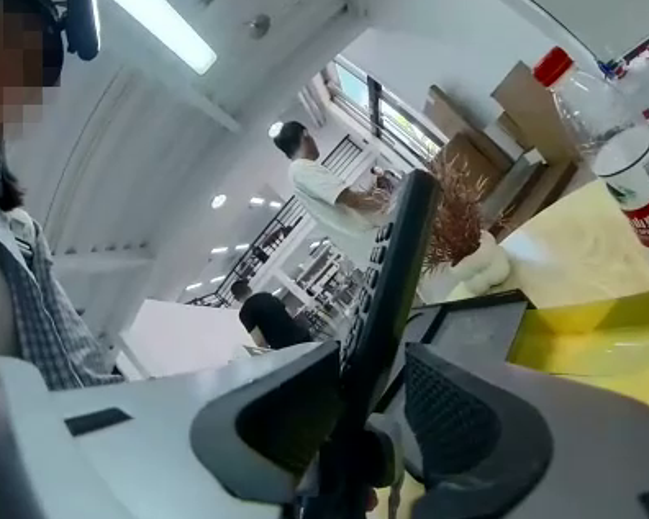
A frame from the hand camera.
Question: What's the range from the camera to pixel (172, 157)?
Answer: About 2251 mm.

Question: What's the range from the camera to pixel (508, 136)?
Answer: About 1946 mm.

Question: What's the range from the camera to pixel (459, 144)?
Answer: About 2382 mm.

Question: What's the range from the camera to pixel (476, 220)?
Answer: About 344 mm.

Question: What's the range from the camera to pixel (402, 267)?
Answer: About 90 mm.

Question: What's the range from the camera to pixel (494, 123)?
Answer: About 1974 mm.

